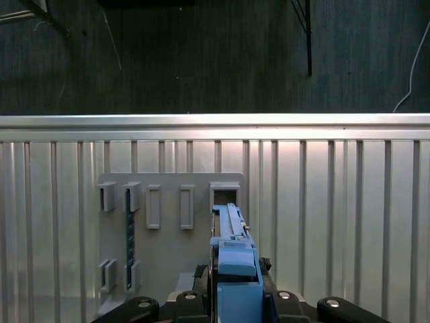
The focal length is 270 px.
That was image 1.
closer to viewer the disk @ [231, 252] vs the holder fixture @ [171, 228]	The disk
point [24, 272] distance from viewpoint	15.2 inches
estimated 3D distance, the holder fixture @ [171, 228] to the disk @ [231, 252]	9.8 inches
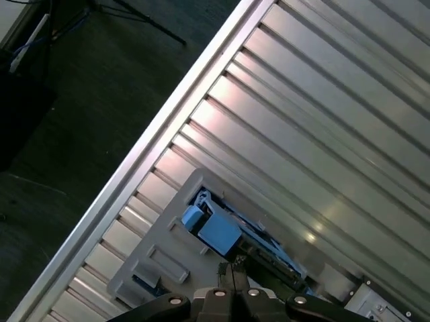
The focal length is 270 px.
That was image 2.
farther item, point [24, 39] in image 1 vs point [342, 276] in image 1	Point [24, 39] in image 1
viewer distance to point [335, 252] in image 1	14.7 inches
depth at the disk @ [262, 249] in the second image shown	8.2 inches
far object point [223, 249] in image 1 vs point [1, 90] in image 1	Point [1, 90] in image 1
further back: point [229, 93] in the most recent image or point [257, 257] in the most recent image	Point [229, 93] in the most recent image
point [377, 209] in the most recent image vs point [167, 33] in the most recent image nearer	Point [377, 209] in the most recent image
